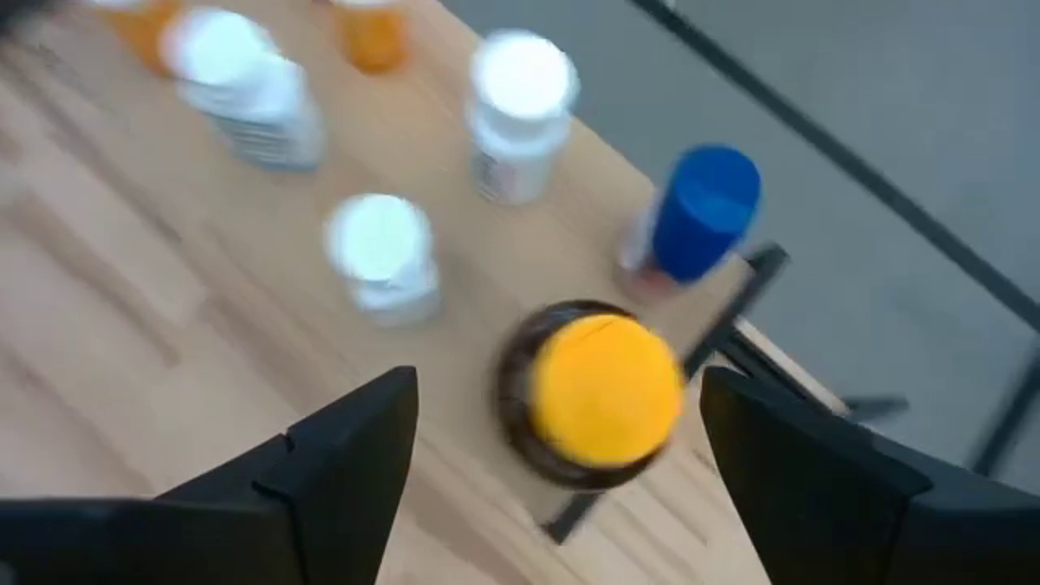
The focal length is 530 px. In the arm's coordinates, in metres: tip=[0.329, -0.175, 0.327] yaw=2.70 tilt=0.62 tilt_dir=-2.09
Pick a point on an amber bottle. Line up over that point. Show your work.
Amber bottle: at (600, 390)
Spot straight below the gripper: (541, 399)
Gap right in the picture ≈ 0.018 m
Gap up in the picture ≈ 0.003 m
Picture right, in the arm's axes = (cos(yaw), sin(yaw)) = (cos(2.70), sin(2.70)) = (-0.904, 0.427)
Picture up, in the arm's axes = (-sin(yaw), cos(yaw)) = (-0.427, -0.904)
Move = gap right × picture right + gap up × picture up = 0.018 × (-0.904, 0.427) + 0.003 × (-0.427, -0.904) = (-0.018, 0.005) m
Goal = tip + move = (0.329, -0.175) + (-0.018, 0.005) = (0.311, -0.170) m
Length of the move = √((-0.018)² + 0.005²) = 0.019 m
Already lined up (within 0.02 m)? 0.019 < 0.02, so yes
